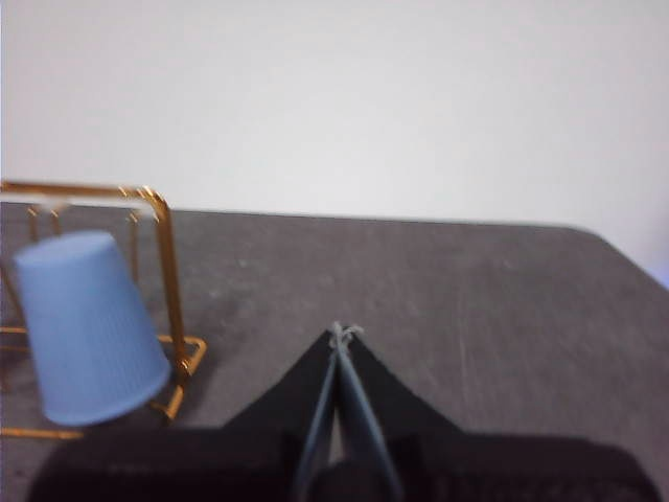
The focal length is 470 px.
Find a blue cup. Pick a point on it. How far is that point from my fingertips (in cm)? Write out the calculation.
Where the fingertips would meet: pixel (342, 340), depth: about 13.4 cm
Blue cup: pixel (98, 356), depth: about 29.7 cm
Forward = object depth - fingertip depth = 29.7 - 13.4 = 16.3 cm
Right of the fingertips: about -15.3 cm
Down from the fingertips: about 4.1 cm
Straight-line distance = sqrt(forward^2 + right^2 + down^2) = sqrt(16.3^2 + (-15.3)^2 + 4.1^2) = 22.7 cm
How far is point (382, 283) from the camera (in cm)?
57.7
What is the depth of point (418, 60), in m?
0.68
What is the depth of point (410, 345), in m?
0.46
